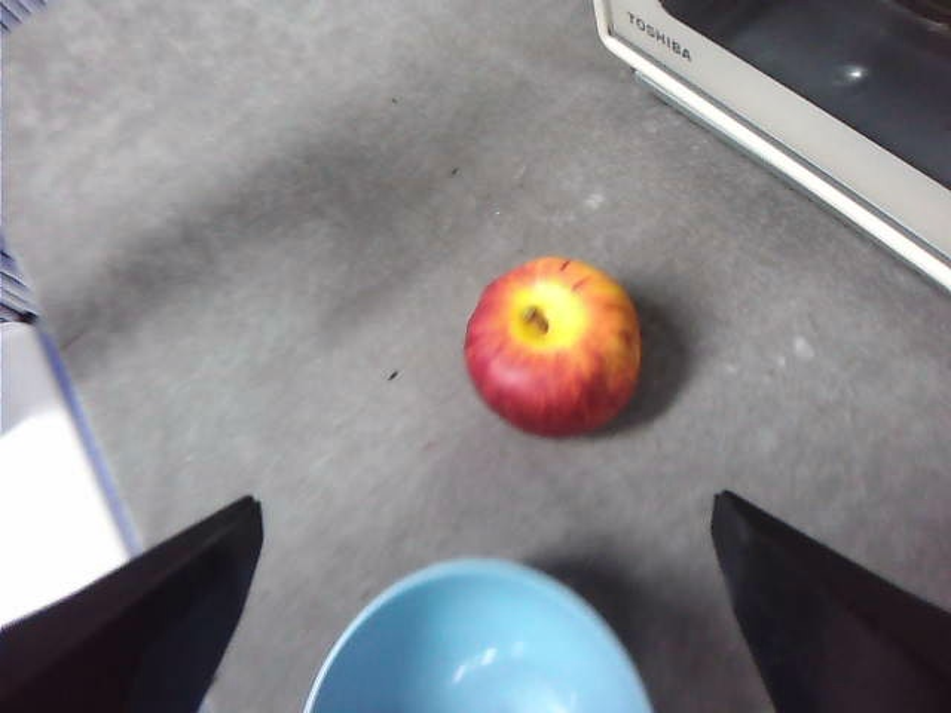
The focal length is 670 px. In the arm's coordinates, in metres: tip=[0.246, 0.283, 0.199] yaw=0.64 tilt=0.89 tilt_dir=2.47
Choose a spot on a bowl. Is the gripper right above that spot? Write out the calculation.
Bowl: pixel (479, 637)
Where the gripper would land: (614, 618)
Error right in the picture ≈ -0.051 m
Error up in the picture ≈ -0.008 m
Picture right, in the arm's axes = (cos(yaw), sin(yaw)) = (cos(0.64), sin(0.64)) = (0.802, 0.597)
Picture up, in the arm's axes = (-sin(yaw), cos(yaw)) = (-0.597, 0.802)
Move = error right × picture right + error up × picture up = -0.051 × (0.802, 0.597) + (-0.008) × (-0.597, 0.802) = (-0.036, -0.037) m
New position = tip + move = (0.246, 0.283) + (-0.036, -0.037) = (0.210, 0.246) m
Length of the move = √((-0.036)² + (-0.037)²) = 0.052 m
Lined up (within 0.02 m)? 0.052 ≥ 0.02, so no
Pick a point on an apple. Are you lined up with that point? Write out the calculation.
Apple: pixel (554, 345)
Where the gripper would land: (614, 618)
Error right in the picture ≈ -0.008 m
Error up in the picture ≈ 0.090 m
Picture right, in the arm's axes = (cos(yaw), sin(yaw)) = (cos(0.64), sin(0.64)) = (0.802, 0.597)
Picture up, in the arm's axes = (-sin(yaw), cos(yaw)) = (-0.597, 0.802)
Move = error right × picture right + error up × picture up = -0.008 × (0.802, 0.597) + 0.090 × (-0.597, 0.802) = (-0.060, 0.067) m
New position = tip + move = (0.246, 0.283) + (-0.060, 0.067) = (0.186, 0.350) m
Length of the move = √((-0.060)² + 0.067²) = 0.090 m
Lined up (within 0.02 m)? 0.090 ≥ 0.02, so no
